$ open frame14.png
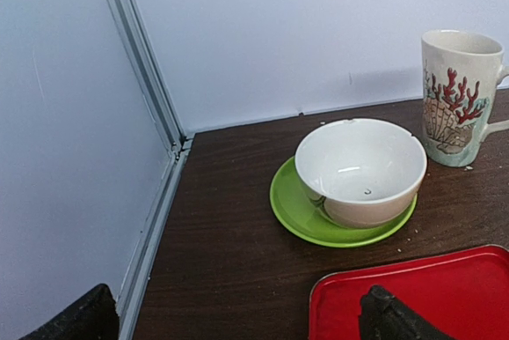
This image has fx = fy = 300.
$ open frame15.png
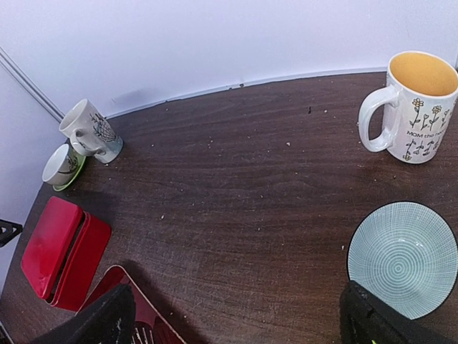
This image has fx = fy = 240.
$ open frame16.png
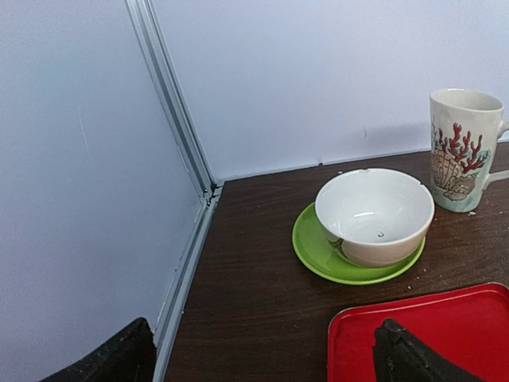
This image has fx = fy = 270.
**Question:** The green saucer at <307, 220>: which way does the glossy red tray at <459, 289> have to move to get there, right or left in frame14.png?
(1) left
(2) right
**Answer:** 1

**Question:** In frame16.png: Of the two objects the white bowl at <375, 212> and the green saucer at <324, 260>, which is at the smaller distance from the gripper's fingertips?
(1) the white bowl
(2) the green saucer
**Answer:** 2

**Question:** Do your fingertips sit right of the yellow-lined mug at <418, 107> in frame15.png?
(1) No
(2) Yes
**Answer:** 1

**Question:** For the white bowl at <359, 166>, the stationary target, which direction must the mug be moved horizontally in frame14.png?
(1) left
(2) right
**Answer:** 1

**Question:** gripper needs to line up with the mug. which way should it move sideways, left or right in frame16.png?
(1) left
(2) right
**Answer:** 2

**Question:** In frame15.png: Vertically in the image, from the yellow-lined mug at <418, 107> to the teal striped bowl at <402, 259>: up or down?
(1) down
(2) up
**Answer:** 1

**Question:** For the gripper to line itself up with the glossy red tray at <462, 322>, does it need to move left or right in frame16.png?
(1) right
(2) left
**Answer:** 1

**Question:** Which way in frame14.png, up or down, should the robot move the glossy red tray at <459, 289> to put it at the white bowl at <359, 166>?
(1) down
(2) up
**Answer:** 2

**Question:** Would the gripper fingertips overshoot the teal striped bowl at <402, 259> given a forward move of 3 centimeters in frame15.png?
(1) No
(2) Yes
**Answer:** 1

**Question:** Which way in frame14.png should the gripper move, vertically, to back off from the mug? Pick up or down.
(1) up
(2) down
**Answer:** 2

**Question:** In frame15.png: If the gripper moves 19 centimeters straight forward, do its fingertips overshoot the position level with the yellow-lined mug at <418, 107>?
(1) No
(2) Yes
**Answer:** 2

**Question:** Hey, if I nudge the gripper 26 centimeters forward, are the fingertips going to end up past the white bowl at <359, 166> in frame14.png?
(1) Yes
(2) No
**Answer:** 1

